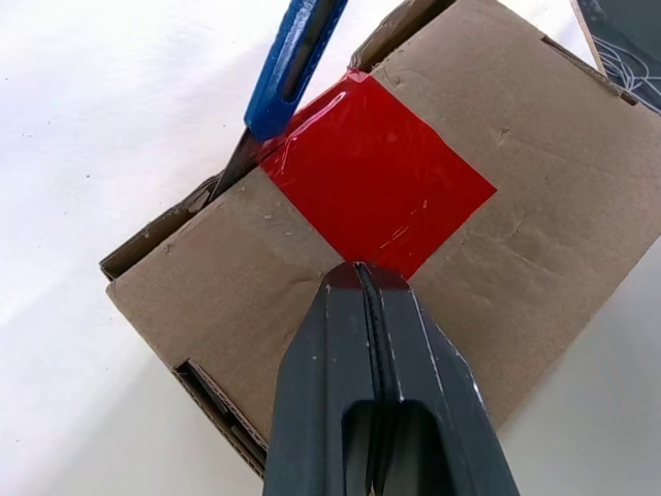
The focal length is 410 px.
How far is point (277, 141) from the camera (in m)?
0.11
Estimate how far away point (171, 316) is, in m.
0.10
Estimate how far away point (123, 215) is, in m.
0.16
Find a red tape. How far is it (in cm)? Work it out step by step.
Position in the image: (374, 179)
Edges: (306, 110), (440, 244)
Size in the image = √((440 − 306)² + (244 − 110)²) = 190 px
Actual size ≈ 5.4 cm
Depth = focal length × actual size ÷ size in the image = 410 × 5.4 ÷ 190 = 11.7 cm
